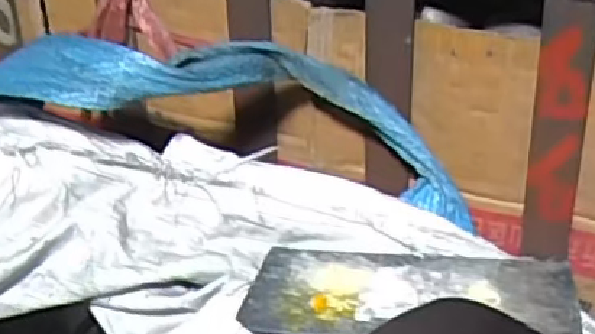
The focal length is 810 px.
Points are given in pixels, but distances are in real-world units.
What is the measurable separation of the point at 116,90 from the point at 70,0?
216 mm

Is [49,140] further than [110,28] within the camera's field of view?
No

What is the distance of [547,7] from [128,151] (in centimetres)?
34.3

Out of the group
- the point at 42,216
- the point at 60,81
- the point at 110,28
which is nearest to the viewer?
the point at 60,81

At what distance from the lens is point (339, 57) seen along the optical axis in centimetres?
67.4

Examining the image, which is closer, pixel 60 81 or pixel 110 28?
pixel 60 81

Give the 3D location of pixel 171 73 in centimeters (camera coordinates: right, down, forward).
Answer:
(-8.9, -6.6, 57.3)

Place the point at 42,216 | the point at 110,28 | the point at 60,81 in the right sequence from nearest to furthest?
1. the point at 60,81
2. the point at 42,216
3. the point at 110,28

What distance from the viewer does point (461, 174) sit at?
682 mm

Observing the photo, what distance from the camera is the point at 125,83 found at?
1.885 feet

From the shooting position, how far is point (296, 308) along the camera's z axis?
1.927 feet

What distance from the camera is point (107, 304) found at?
25.39 inches

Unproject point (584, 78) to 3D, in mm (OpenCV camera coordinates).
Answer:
(214, -66, 601)

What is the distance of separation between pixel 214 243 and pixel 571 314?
0.279 meters

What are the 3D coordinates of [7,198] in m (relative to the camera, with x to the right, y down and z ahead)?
(-0.229, 0.025, 0.647)

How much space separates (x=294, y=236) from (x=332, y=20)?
17.7 centimetres

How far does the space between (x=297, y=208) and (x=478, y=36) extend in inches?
7.64

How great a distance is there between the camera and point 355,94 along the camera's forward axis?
0.642 metres

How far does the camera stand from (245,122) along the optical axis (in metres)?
0.754

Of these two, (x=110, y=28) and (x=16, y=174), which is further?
(x=110, y=28)

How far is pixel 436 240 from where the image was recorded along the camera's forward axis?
0.642 metres

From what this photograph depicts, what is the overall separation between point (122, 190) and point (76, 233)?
0.168 ft

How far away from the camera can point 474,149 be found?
666 mm
